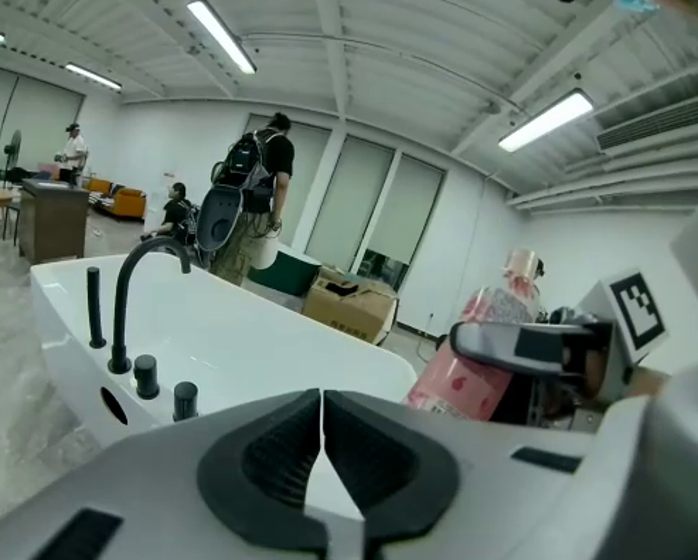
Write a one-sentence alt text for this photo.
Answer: A wide-angle view past a gripper's dark jaws shows a white bathtub with black fittings in a large room where several people are at work.
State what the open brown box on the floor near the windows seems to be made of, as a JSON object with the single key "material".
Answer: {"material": "cardboard"}
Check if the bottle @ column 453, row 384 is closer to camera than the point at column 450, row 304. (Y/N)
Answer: Y
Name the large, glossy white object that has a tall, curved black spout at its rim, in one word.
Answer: Bathtub
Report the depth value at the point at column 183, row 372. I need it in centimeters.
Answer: 82 centimetres
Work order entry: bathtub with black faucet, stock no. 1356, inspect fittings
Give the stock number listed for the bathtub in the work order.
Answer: Stock no. 1356
